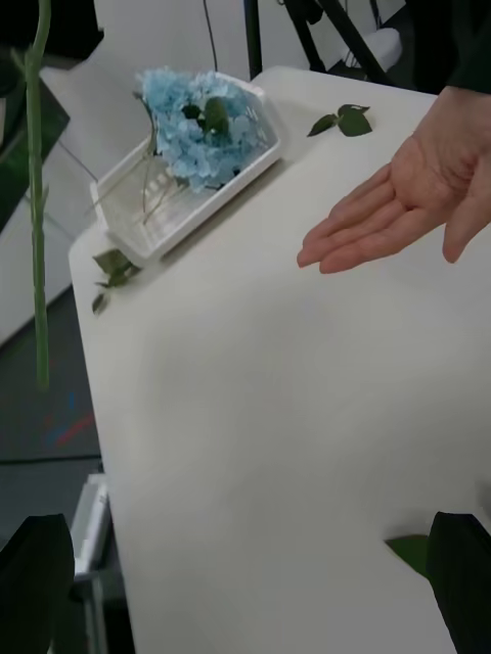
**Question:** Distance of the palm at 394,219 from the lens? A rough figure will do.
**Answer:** 11 inches

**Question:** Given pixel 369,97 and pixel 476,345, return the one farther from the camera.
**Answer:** pixel 369,97

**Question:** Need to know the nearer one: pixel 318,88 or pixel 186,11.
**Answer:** pixel 318,88

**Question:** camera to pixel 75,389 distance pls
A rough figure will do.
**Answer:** 80 inches

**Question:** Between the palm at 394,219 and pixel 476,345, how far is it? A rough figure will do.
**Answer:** 7 inches

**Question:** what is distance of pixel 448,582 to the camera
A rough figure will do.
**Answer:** 4 inches

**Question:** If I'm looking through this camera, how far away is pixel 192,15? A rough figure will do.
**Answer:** 74 inches

